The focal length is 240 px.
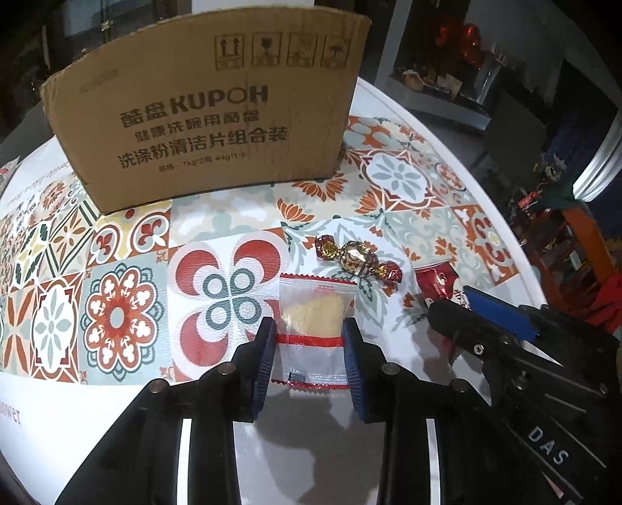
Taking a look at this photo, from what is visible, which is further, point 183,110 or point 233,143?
point 233,143

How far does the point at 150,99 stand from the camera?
0.098 meters

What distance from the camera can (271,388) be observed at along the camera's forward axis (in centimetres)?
12.4

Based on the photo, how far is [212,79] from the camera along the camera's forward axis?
103 millimetres

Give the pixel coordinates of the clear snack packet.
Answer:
[315,326]

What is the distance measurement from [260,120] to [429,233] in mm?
169

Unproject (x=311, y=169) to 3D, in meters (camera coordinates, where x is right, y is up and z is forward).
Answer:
(0.003, 0.082, 0.196)

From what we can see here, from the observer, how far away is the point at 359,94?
1.180 ft

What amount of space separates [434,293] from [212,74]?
18.1 centimetres

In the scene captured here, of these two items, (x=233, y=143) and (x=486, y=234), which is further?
(x=486, y=234)

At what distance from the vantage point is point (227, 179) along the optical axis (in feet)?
0.595

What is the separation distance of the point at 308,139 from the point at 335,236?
78 mm

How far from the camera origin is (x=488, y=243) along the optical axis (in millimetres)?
205

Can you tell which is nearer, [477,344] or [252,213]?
[477,344]

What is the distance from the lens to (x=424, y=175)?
24.3cm

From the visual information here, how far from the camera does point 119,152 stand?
0.121 meters

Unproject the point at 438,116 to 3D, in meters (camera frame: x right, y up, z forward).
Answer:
(1.331, 1.505, 1.829)

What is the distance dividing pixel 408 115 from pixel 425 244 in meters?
0.285

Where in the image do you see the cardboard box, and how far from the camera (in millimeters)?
[210,113], 124 millimeters
